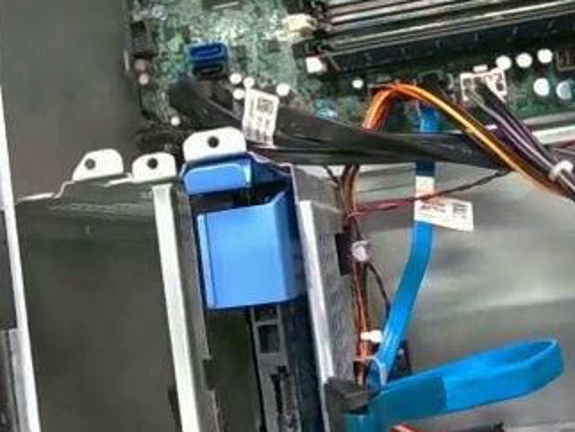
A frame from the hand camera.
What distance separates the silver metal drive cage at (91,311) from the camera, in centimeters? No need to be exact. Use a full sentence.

The depth of the silver metal drive cage at (91,311) is 28 centimeters.

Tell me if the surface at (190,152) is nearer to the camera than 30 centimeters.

yes

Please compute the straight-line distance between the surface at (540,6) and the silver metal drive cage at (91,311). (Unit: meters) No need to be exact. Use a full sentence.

Measured point to point, the surface at (540,6) and the silver metal drive cage at (91,311) are 0.23 meters apart.

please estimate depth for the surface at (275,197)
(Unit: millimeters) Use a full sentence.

The distance between the lens and the surface at (275,197) is 200 millimeters.

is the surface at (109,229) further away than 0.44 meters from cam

no

